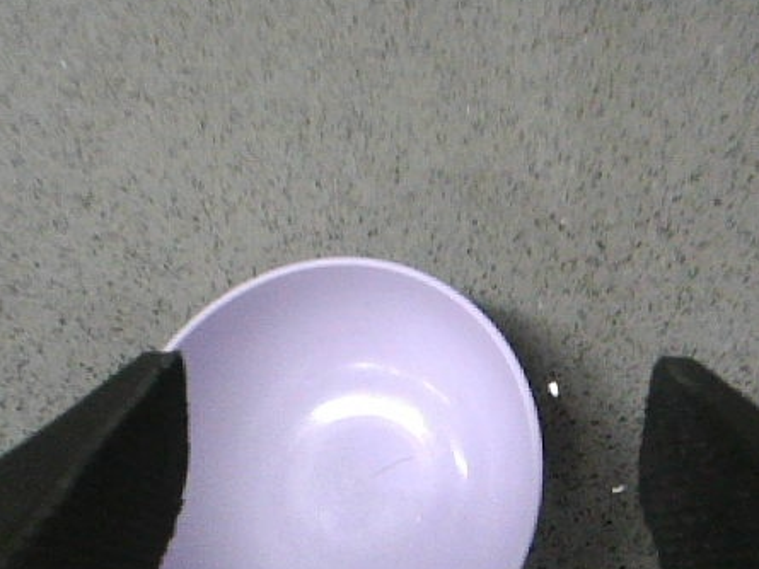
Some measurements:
Query: How far do I shift left or right to line up with the bowl at (353, 506)? Round it.
Result: left by 2 centimeters
Query: How far ahead of your fingertips is the bowl at (353, 506), counting only the way the gripper faces? Round it.
Result: 13 centimeters
